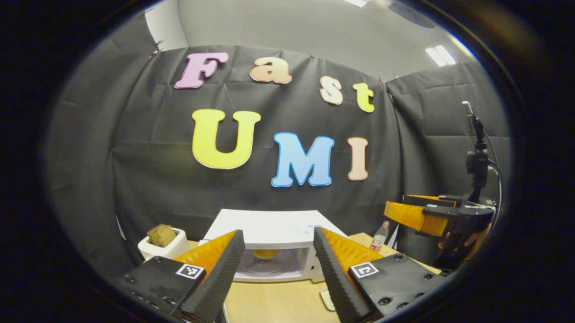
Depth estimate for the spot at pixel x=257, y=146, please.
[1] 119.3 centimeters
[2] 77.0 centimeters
2
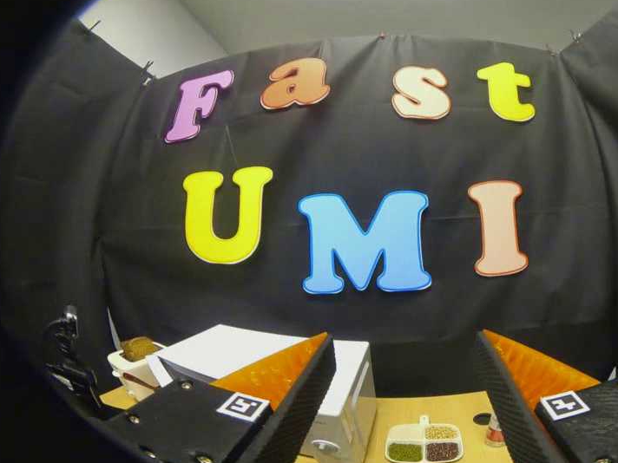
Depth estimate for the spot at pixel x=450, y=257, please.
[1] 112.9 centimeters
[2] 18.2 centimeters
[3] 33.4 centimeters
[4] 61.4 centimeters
4
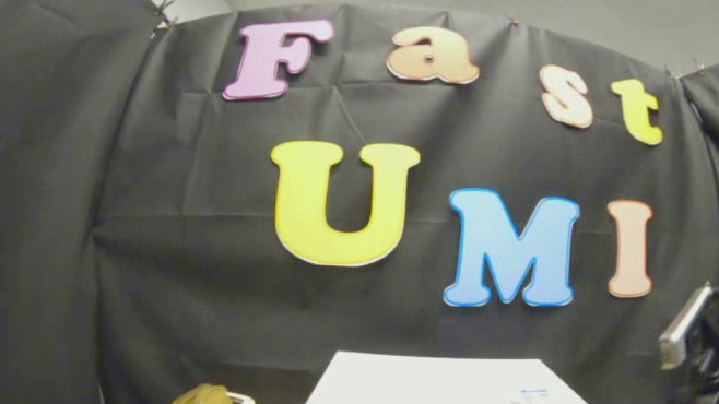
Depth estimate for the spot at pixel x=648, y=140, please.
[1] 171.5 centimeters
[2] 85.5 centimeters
2
